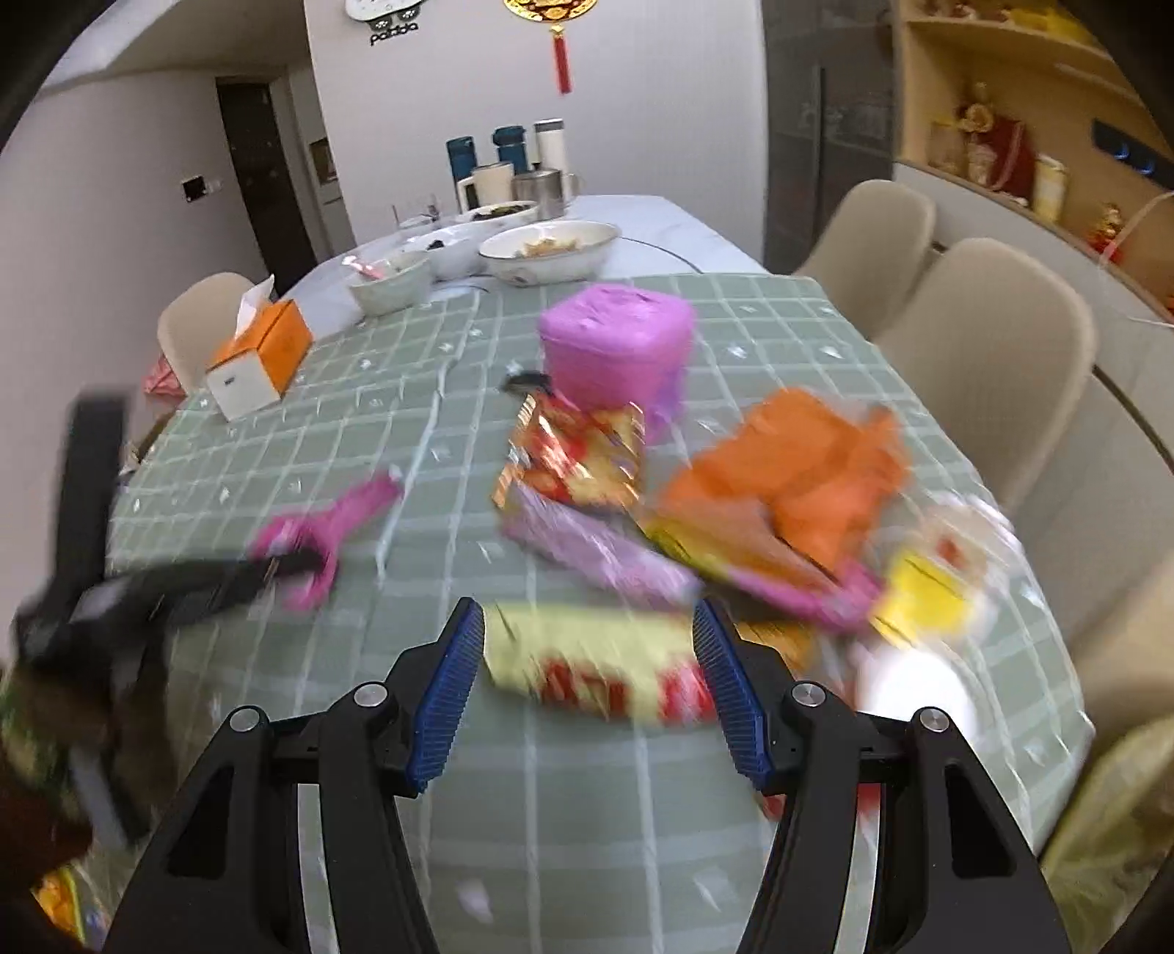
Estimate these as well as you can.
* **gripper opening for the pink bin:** 8.8 centimeters
